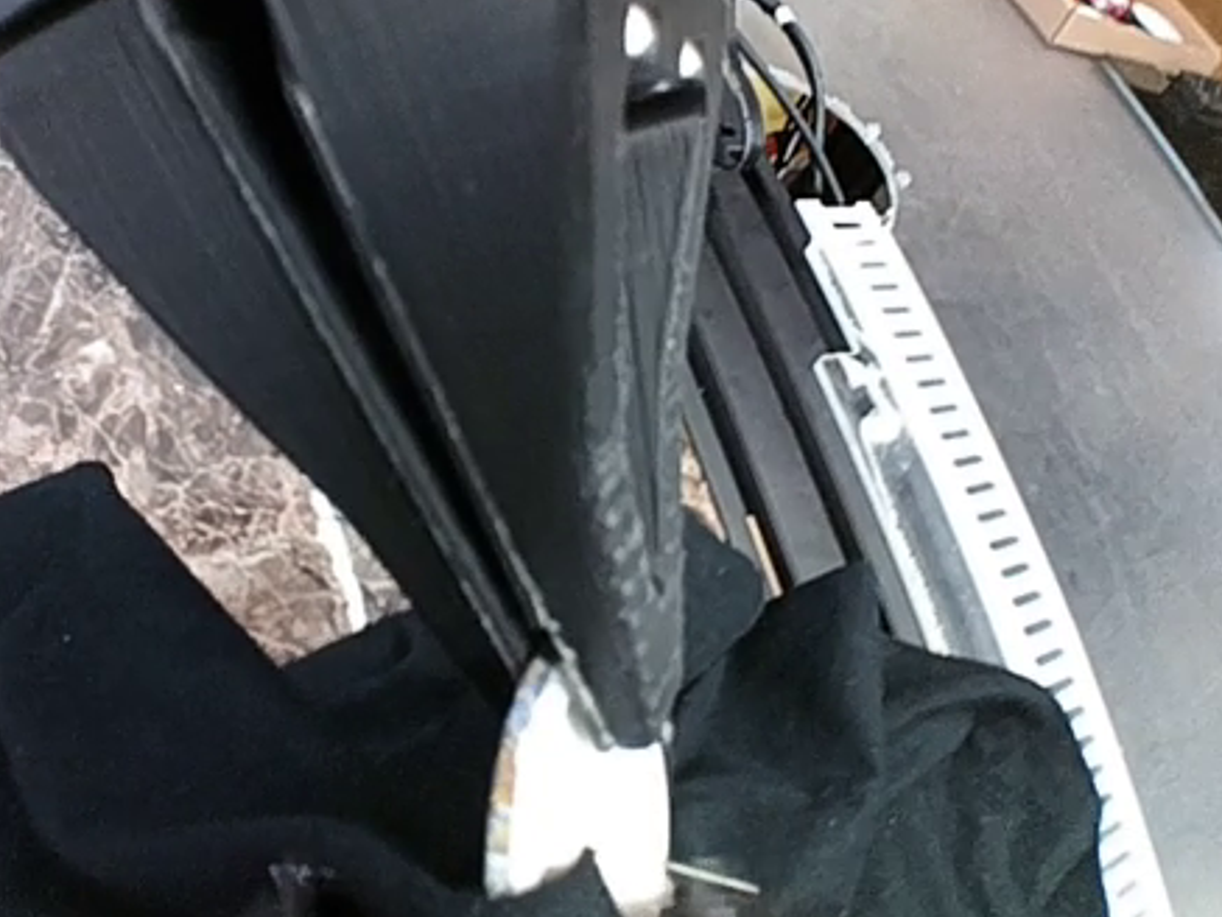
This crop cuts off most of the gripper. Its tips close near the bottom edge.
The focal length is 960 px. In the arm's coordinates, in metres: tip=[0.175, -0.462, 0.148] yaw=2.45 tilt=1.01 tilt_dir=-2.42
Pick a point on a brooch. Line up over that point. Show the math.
Brooch: at (552, 798)
Where the gripper would land: (508, 906)
Gap right in the image ≈ -0.002 m
Gap up in the image ≈ 0.009 m
Image right, in the arm's axes = (cos(yaw), sin(yaw)) = (cos(2.45), sin(2.45)) = (-0.770, 0.638)
Image up, in the arm's axes = (-sin(yaw), cos(yaw)) = (-0.638, -0.770)
Move = gap right * image right + gap up * image up = -0.002 * (-0.770, 0.638) + 0.009 * (-0.638, -0.770) = (-0.004, -0.008) m
Target = tip + move = (0.175, -0.462) + (-0.004, -0.008) = (0.171, -0.470) m
Distance to move = sqrt((-0.004)^2 + (-0.008)^2) = 0.009 m
Already lined up (within 0.02 m)? 0.009 < 0.02, so yes
